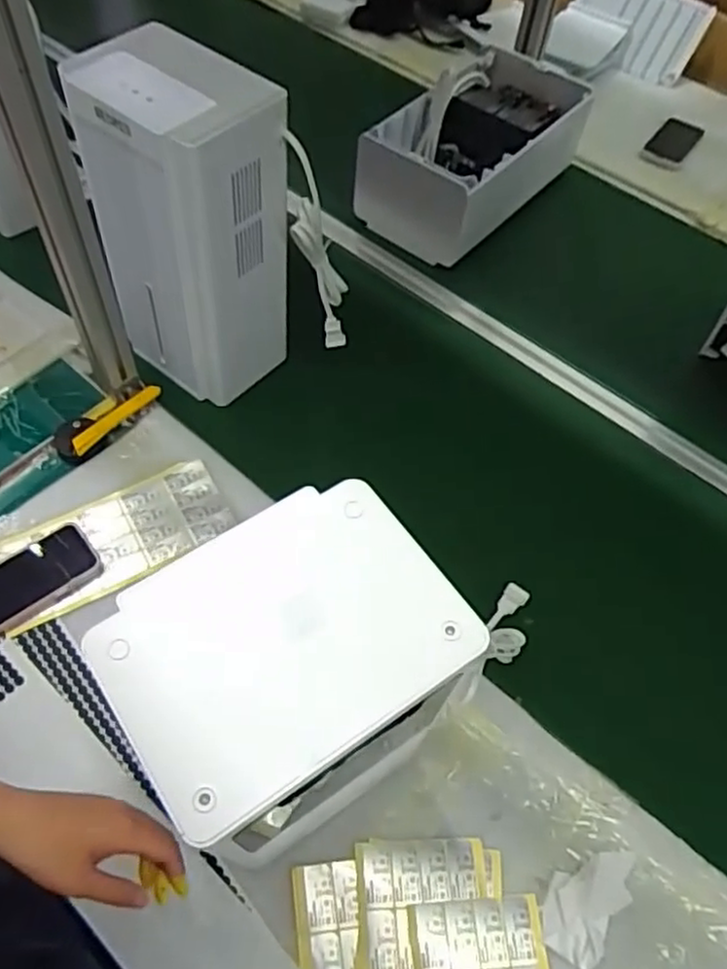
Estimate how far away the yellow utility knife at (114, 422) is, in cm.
87.1
